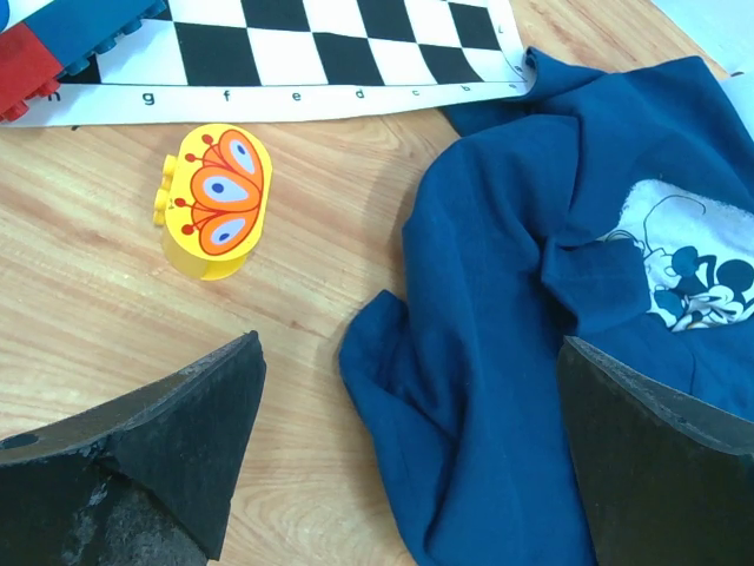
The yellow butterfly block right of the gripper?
no
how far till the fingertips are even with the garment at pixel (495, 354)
about 6.8 cm
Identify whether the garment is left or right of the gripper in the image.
right
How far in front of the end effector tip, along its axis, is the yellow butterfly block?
about 8.1 cm
